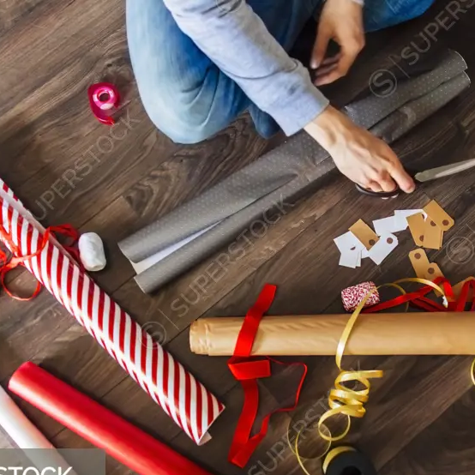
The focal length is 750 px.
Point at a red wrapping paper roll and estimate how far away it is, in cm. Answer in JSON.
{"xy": [161, 467], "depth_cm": 143.0}
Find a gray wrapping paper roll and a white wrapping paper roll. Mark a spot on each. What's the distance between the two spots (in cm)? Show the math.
Gray wrapping paper roll: pixel (280, 177), depth ~ 148.9 cm
White wrapping paper roll: pixel (15, 423), depth ~ 146.4 cm
Gap across the image ~ 70.5 cm
Depth gap = 148.9 - 146.4 = 2.5 cm
Total distance = sqrt(gap across the image**2 + depth gap**2) = sqrt(70.5**2 + 2.5**2) = 70.5 cm
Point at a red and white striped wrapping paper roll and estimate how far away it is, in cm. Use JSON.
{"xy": [81, 294], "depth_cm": 145.6}
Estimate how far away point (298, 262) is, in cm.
153.8
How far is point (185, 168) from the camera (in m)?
1.566
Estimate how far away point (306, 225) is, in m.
1.544
